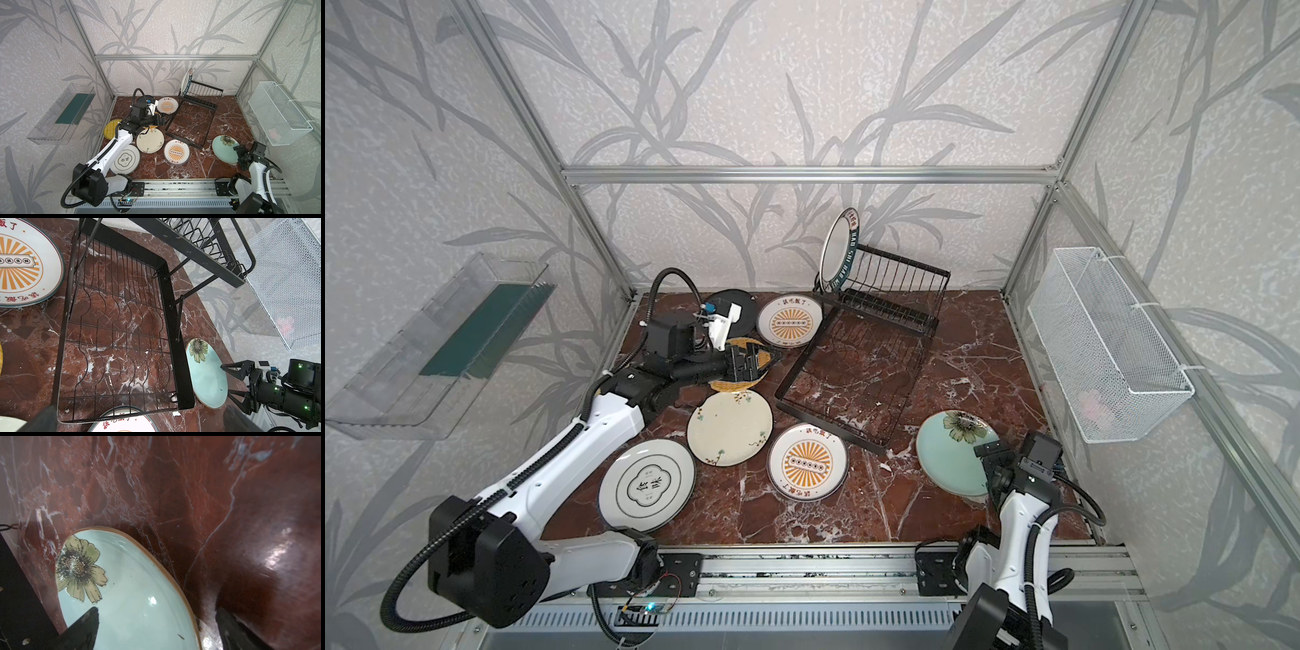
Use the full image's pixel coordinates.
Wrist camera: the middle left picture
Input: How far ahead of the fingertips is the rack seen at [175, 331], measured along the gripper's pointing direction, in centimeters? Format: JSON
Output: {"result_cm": 33}
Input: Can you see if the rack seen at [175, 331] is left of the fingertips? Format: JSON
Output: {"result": false}
